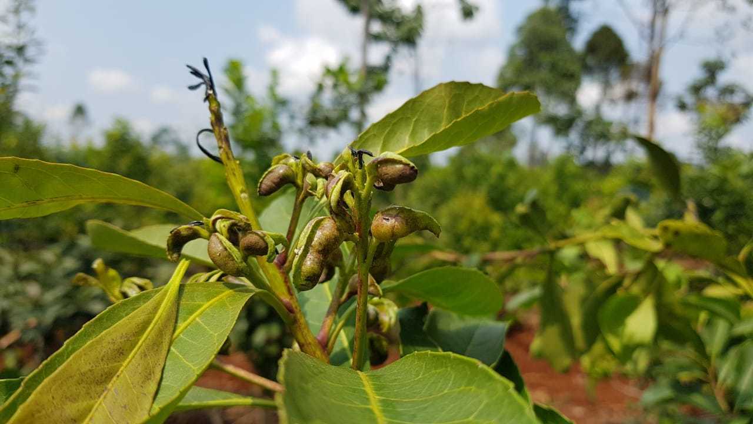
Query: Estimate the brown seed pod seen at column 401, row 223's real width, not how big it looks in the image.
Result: ~0.008 metres
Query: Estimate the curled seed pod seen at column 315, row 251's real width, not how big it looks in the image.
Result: ~0.009 metres
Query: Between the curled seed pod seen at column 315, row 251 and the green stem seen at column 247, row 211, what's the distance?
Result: ~0.052 metres
